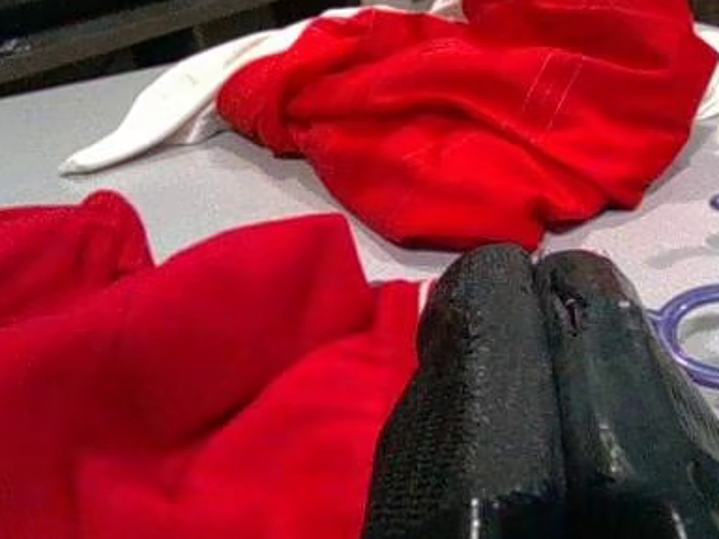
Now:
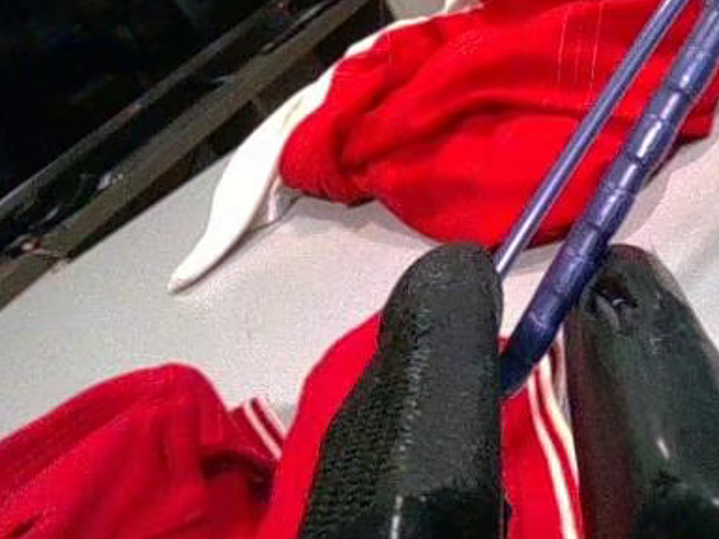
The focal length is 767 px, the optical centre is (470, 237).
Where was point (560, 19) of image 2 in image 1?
[540, 59]
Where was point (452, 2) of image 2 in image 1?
[439, 8]
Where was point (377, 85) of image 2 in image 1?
[346, 53]
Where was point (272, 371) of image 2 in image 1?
hidden
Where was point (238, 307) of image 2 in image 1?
hidden
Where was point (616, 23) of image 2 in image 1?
[590, 81]
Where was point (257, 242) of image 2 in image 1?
[168, 157]
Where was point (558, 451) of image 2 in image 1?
hidden
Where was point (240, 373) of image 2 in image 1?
hidden
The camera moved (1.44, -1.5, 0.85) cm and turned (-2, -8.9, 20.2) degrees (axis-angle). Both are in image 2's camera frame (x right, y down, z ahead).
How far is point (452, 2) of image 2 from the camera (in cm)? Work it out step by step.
Match in image 1: (439, 8)
Lens distortion: small
Without the rotation = (439, 8) rotated by (2, 8.9, -20.2) degrees = (473, -16)
Parallax in x = 473 − 452 = 21 px
Pixels from centre = 473 − 470 = 3 px
Depth = (focal length × move right − pixels from centre × move ahead) / parallax = (767 × 1.44 − 3 × 0.85) / 21 = (1104.48 − 2.55) / 21 = 1101.93 / 21 = 52.5 cm
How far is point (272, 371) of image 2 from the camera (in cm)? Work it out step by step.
Match in image 1: hidden, so can't triangulate
Depth by eye ≈ 35.1 cm
